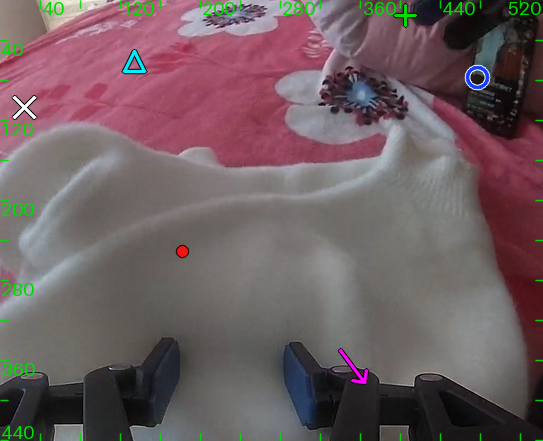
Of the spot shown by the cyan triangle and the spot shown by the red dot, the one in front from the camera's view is the spot shown by the red dot.
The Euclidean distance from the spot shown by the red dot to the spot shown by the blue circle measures 41.7 centimeters.
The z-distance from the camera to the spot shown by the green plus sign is 40.6 centimeters.
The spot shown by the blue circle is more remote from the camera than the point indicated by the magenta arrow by 31.9 centimeters.
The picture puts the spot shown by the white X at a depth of 55.3 centimeters.
